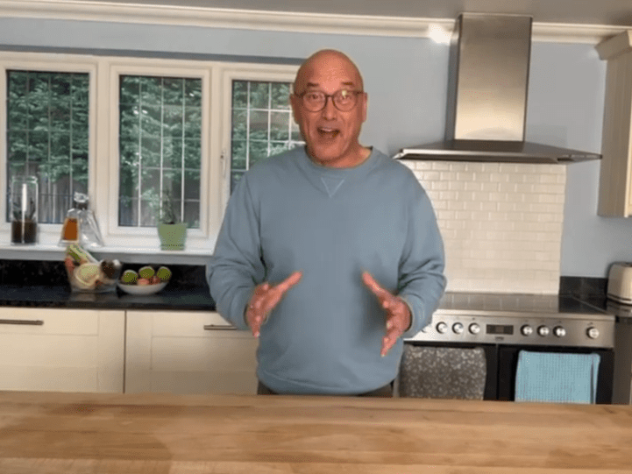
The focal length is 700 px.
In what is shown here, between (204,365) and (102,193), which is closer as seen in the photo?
(204,365)

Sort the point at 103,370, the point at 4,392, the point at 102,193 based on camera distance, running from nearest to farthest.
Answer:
1. the point at 4,392
2. the point at 103,370
3. the point at 102,193

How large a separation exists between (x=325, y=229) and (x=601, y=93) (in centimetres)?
254

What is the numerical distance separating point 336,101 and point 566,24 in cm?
229

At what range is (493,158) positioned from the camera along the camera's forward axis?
3.17m

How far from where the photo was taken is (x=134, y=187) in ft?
12.5

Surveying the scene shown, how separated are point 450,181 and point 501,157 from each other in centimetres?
48

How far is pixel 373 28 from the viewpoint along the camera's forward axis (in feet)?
11.7

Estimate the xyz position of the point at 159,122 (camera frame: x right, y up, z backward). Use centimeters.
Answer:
(-82, 60, -376)

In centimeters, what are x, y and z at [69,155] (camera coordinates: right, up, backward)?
(-129, 43, -377)

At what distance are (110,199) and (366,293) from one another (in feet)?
7.81

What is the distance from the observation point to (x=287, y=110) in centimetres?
375

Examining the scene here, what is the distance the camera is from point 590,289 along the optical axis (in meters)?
3.66

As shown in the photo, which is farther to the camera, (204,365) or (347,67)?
(204,365)

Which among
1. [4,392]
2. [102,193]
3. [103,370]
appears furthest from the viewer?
[102,193]

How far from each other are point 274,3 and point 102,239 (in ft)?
4.89

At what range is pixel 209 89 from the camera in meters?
3.69

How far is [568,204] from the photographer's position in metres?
3.65

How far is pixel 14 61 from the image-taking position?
12.0ft

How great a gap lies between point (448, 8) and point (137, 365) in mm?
2149

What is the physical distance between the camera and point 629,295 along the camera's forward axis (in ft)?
11.0

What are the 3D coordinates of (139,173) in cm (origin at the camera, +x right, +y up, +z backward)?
(-93, 34, -379)

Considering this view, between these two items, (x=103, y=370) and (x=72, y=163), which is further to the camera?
(x=72, y=163)
